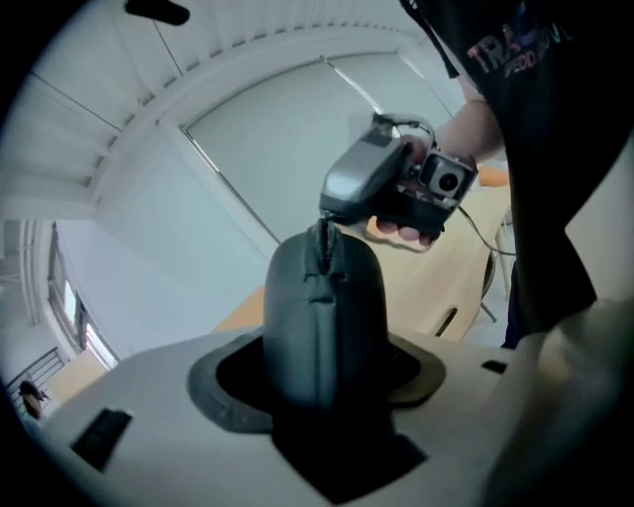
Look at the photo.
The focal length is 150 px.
The surface at (213, 137) is how far from the camera in inches? -> 36.5 in
What depth does the camera see the surface at (378, 253) at in inches? -> 29.6 in
Where along the depth axis is the surface at (254, 160), counting from the camera in inches? -> 39.5 in
